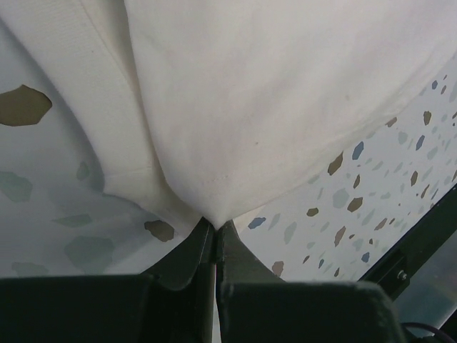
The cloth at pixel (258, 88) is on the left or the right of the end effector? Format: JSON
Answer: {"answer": "right"}
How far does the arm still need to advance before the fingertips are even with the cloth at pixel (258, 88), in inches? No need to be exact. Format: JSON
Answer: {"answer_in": 2}
